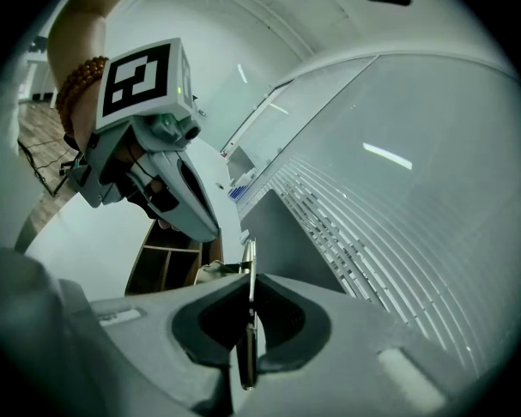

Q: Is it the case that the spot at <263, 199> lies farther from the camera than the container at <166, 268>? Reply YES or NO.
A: YES
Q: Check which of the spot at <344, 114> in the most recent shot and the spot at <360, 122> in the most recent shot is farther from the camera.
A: The spot at <344, 114> in the most recent shot
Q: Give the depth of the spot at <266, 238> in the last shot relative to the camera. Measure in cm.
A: 46.5 cm
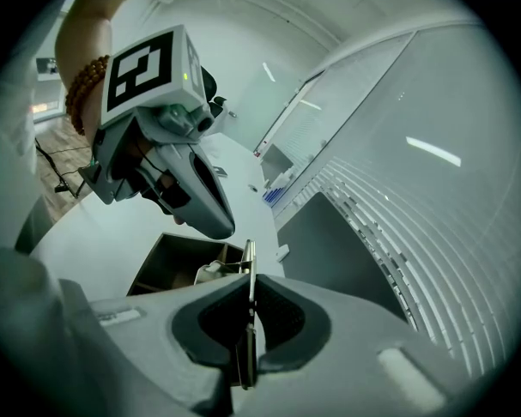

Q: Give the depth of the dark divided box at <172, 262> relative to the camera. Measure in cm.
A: 21.9 cm
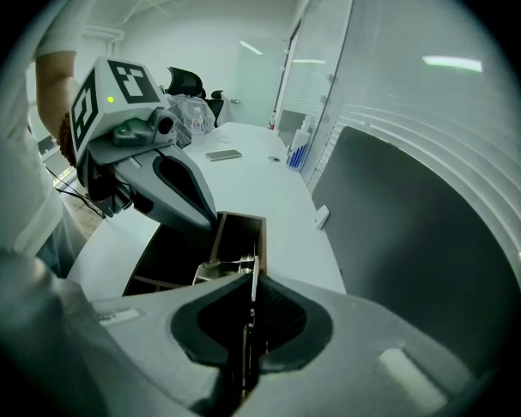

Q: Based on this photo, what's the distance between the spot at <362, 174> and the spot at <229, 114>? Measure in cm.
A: 261.3 cm
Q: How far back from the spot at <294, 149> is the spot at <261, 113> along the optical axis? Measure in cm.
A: 148.2 cm
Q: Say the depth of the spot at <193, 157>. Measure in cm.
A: 50.1 cm
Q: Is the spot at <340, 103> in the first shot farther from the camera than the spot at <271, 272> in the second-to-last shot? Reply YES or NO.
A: YES
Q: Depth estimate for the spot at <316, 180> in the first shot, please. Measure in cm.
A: 46.2 cm
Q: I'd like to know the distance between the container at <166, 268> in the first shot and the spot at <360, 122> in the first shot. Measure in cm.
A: 77.7 cm
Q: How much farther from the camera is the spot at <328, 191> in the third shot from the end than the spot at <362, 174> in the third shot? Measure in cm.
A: 19.2 cm
